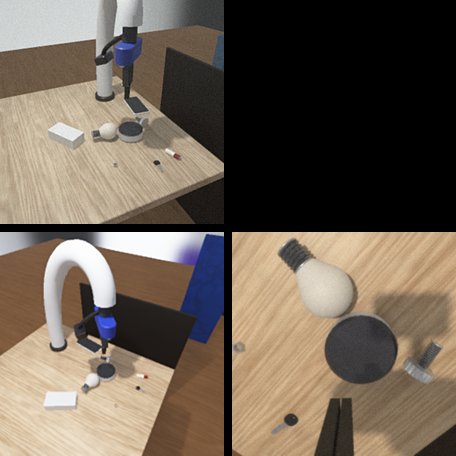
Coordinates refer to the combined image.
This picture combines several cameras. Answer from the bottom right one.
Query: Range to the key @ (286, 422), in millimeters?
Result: 317 mm
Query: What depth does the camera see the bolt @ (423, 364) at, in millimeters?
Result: 248 mm
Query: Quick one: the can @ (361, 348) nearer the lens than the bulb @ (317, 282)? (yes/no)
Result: no
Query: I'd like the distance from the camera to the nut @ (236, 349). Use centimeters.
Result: 28.4 cm
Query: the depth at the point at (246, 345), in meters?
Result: 0.285 m
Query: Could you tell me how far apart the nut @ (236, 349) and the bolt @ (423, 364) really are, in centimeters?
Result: 23.9 cm
